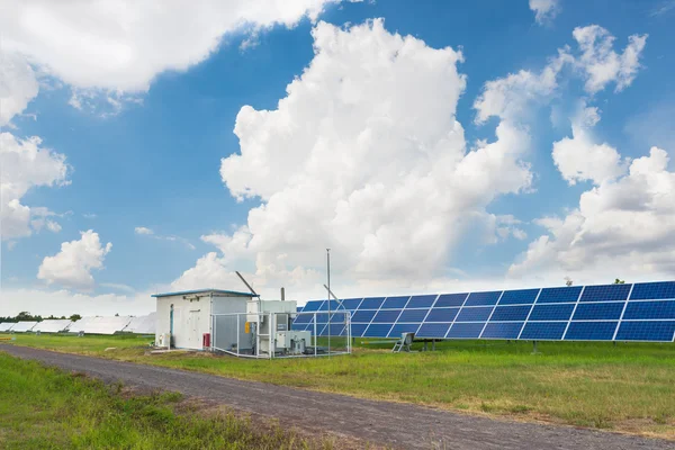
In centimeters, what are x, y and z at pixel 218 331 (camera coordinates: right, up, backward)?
(-731, -655, -3266)

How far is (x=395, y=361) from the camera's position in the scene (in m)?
23.3

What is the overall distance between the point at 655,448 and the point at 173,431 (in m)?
8.68

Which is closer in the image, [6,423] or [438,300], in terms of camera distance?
[6,423]

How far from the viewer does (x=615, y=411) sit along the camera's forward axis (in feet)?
38.4

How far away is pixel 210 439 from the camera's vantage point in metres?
9.87

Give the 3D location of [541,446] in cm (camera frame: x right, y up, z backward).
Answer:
(338, -366, -877)

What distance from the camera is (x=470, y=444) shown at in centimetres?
884

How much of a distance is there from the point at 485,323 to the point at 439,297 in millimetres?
6263

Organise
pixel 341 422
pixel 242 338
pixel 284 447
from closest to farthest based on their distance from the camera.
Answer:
1. pixel 284 447
2. pixel 341 422
3. pixel 242 338

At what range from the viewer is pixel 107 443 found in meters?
9.61

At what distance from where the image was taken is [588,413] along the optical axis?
11.5 metres

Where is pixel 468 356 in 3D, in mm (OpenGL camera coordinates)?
(6236, -6236, -25219)

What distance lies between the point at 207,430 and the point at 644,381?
13236 mm

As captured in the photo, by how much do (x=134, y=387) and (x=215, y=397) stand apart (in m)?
3.77

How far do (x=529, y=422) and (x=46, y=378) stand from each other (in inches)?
656

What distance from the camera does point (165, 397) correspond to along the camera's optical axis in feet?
45.8

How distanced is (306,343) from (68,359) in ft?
42.1

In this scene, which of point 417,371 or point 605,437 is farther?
point 417,371

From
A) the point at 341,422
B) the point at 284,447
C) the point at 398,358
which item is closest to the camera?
the point at 284,447

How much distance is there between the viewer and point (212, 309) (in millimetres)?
32875

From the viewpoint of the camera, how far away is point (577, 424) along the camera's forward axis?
1070 centimetres

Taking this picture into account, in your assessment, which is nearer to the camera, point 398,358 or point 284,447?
point 284,447
